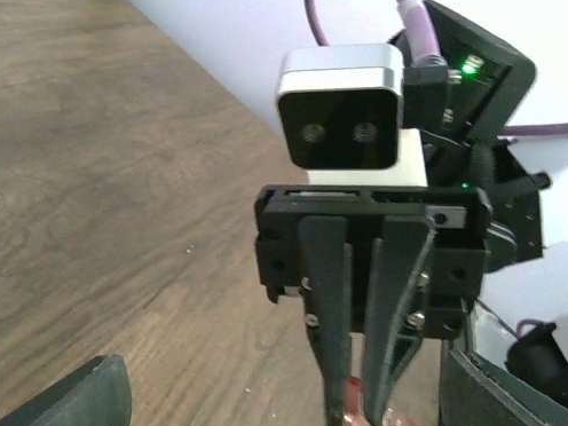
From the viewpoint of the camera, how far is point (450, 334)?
20.6 centimetres

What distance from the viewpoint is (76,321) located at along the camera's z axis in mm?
296

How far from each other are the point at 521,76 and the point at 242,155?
0.41 m

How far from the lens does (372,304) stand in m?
0.15

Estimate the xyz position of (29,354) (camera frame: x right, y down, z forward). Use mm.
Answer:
(-152, 84, 264)

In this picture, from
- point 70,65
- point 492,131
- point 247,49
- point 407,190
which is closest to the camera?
point 407,190

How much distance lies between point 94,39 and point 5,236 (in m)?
0.35

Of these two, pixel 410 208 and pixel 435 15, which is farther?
pixel 435 15

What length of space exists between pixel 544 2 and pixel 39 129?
24.00 inches

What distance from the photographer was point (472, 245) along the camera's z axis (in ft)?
0.64

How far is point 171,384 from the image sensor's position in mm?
308

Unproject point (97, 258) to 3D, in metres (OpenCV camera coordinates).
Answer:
(-0.142, 0.035, 0.342)

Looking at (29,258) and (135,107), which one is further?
(135,107)

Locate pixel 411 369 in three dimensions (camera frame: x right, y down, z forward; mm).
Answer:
(143, 175, 500)

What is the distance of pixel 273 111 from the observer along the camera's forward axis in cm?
73.9

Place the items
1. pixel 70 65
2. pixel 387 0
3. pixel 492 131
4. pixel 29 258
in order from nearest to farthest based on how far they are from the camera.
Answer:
pixel 492 131, pixel 29 258, pixel 70 65, pixel 387 0

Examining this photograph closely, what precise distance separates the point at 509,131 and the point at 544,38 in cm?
38.2

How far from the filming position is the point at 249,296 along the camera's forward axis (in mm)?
419

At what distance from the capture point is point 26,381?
25.3cm

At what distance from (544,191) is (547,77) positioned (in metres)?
0.42

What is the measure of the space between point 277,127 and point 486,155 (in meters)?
0.51

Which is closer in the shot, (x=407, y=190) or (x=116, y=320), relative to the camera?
(x=407, y=190)

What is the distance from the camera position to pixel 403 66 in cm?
16.4
